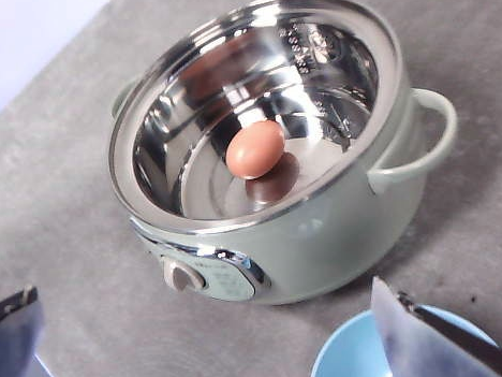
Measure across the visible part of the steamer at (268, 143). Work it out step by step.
True size: about 24.8 cm
Opposite edges: (184, 38), (369, 269)
Size in pixels = sqrt((369 - 184)^2 + (269 - 38)^2) = 296 px
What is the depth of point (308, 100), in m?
0.43
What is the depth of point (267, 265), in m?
0.32
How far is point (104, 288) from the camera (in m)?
0.51
